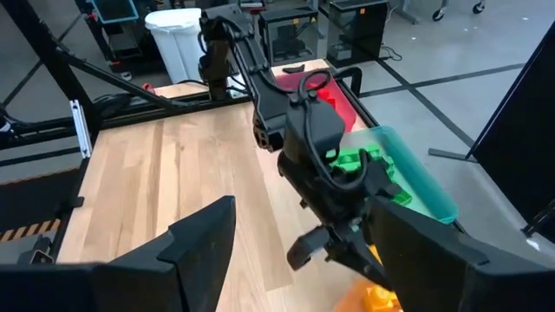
is the camera less than 4 ft away from the spot at (340, 37)
no

Can you tell me whether the spot at (213, 24) or the spot at (213, 292) is closer to the camera?
the spot at (213, 292)

Tell me the distance from the camera to the spot at (398, 98). Answer in feet.
7 ft

What's the distance to the spot at (465, 205) from the camera position (feet)?
5 ft

